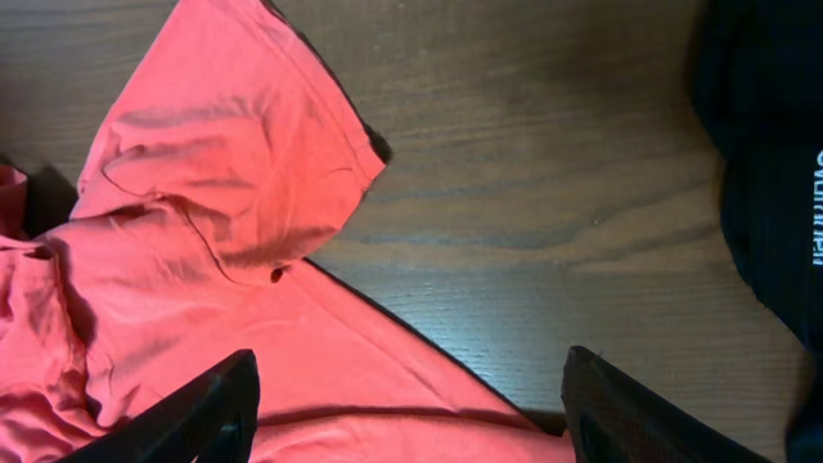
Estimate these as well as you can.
the black cloth garment at pixel (759,70) in-plane TCP correction = Right: 6 inches and up: 2 inches.
forward reach from fingertips to the black cloth garment at pixel (759,70) = 5 inches.
TCP advance needed to reach the T-shirt at pixel (233,167) = 8 inches.
the T-shirt at pixel (233,167) L/R of the gripper = Left.
